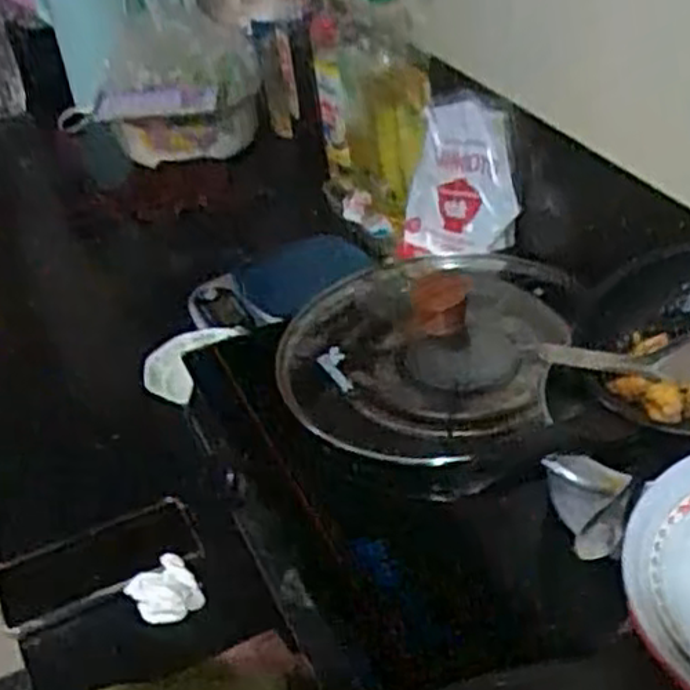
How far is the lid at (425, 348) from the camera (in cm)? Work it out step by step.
Edge pixels: (280, 340), (572, 340)
Physical size ≈ 26.2 cm
Size in the image = 572 − 280 = 292 px
Focal length ≈ 920 px
Distance = focal length × physical size / size in the image = 920 × 26.2 / 292 = 82.5 cm
